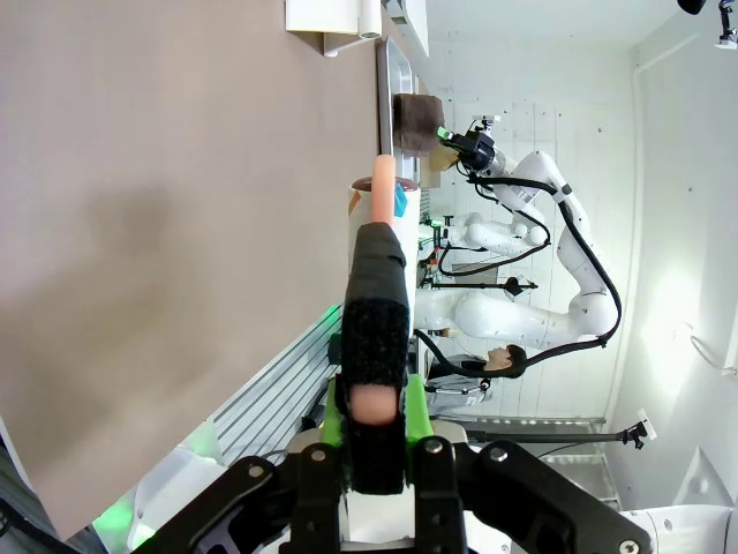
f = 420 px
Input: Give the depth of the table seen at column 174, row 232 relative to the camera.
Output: 263 mm
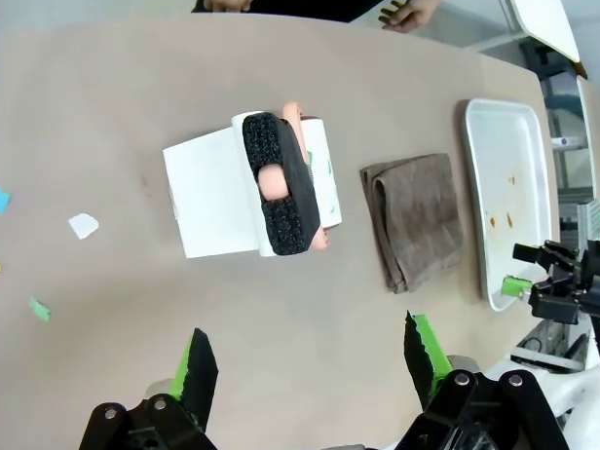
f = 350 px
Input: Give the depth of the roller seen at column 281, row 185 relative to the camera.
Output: 191 mm
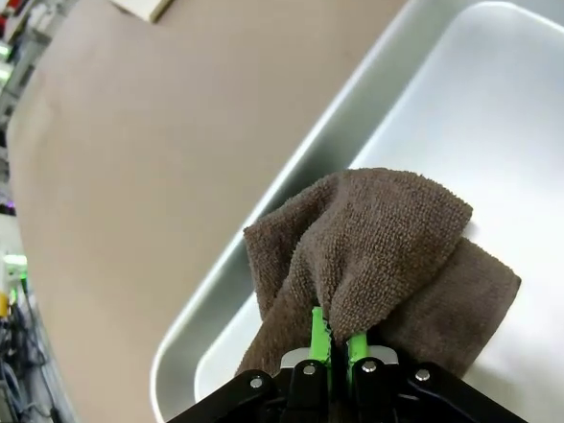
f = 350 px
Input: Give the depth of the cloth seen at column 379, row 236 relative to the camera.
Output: 123 mm
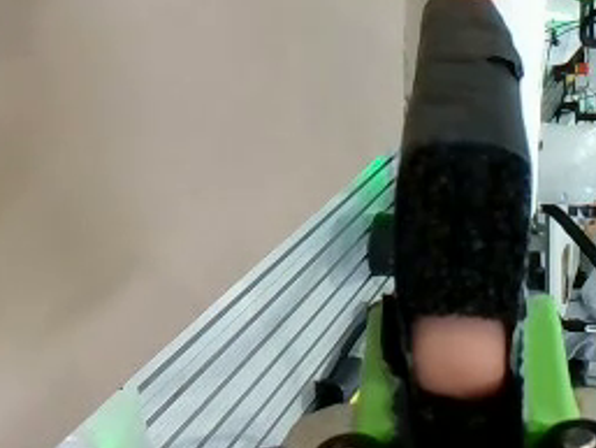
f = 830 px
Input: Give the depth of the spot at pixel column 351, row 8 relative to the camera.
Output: 530 mm
